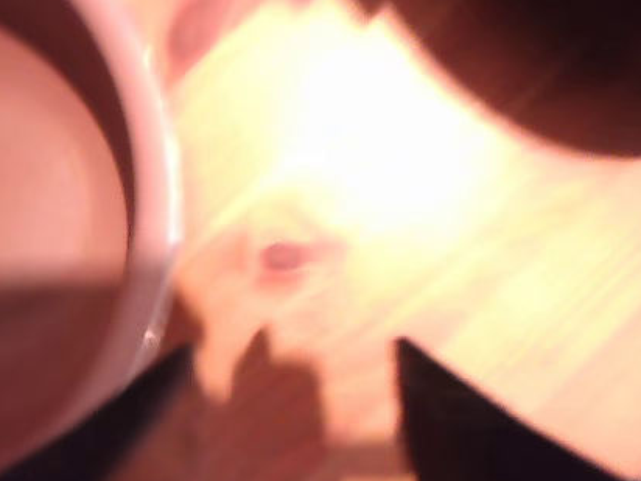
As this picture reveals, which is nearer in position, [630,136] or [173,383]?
[173,383]

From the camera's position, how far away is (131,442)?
0.312ft

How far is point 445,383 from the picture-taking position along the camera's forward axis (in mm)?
113

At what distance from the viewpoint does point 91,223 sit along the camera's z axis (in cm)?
19.7

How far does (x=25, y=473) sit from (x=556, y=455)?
0.07 meters

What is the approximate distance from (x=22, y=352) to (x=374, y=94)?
128 mm

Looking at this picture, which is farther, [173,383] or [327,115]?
[327,115]

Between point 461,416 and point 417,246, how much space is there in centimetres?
12.2

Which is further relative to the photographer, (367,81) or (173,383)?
(367,81)

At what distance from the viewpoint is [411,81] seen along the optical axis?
21.7 centimetres

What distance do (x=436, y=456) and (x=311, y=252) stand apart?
11.3 centimetres

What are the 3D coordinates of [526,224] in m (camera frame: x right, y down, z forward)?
(0.064, -0.005, 0.225)

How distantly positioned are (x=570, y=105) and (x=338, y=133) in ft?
0.24

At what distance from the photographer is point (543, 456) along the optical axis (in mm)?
91

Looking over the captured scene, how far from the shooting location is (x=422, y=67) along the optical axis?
0.22 m

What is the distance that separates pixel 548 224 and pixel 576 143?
27 mm

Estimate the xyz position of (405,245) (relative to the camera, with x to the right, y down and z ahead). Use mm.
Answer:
(26, 1, 221)

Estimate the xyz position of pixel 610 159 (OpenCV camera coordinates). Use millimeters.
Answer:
(90, -25, 226)

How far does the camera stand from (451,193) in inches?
8.73

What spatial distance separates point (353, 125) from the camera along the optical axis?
0.22 m

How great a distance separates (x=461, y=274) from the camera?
0.22 m
